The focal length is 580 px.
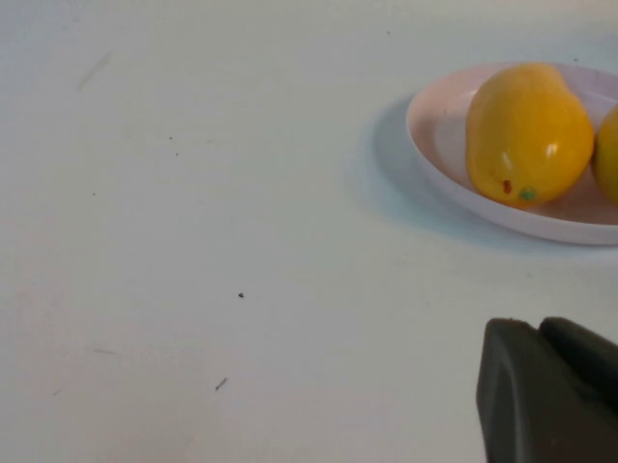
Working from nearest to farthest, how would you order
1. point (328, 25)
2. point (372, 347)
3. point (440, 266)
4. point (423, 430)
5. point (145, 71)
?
1. point (423, 430)
2. point (372, 347)
3. point (440, 266)
4. point (145, 71)
5. point (328, 25)

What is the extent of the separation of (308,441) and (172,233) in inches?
5.66

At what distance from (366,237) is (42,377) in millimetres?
171

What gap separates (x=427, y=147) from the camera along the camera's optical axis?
0.373 meters

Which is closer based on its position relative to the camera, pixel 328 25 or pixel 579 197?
pixel 579 197

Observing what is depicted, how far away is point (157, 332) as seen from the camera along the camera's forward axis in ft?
0.884

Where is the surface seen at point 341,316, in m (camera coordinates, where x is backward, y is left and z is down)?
(-0.275, -0.017, 0.037)

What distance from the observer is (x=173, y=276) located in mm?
296

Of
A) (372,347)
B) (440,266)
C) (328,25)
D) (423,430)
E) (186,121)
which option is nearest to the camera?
(423,430)

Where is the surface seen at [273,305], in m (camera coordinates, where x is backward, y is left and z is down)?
(-0.281, 0.015, 0.032)

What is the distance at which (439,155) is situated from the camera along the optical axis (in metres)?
0.371

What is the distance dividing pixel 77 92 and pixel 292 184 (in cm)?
20.2

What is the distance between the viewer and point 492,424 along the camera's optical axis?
0.103 meters

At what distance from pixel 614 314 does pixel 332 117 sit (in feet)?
0.728

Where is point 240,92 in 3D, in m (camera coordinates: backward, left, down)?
(-0.441, 0.048, -0.111)

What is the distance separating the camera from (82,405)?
0.242 meters

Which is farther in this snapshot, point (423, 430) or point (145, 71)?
point (145, 71)

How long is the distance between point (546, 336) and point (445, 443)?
141 millimetres

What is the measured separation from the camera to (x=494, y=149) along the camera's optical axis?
302 millimetres

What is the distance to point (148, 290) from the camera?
11.39 inches

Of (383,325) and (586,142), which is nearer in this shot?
(383,325)

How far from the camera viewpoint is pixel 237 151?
0.380 m

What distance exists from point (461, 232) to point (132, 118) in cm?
24.2
